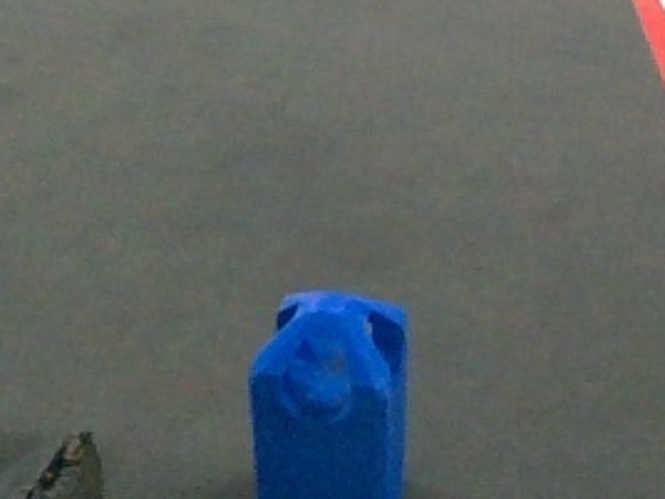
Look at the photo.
The estimated depth of the surface at 266,31 from the camera is 87.5 centimeters.
Seen from the camera, the surface at 643,418 lies at a depth of 42.2 centimeters.
distance from the surface at 45,50 to the surface at 584,23 is roughly 47.3 centimeters
The vector from the surface at 303,135 to the surface at 236,341 has a length of 24.5 centimeters.
Between the surface at 303,135 and the surface at 236,341, the one that comes first in depth is the surface at 236,341.
The estimated depth of the surface at 45,50 from the camera is 83.2 centimeters.
The depth of the surface at 378,3 is 93.5 centimeters.
Along the camera's viewing axis, the surface at 584,23 is 89.5 centimeters out.
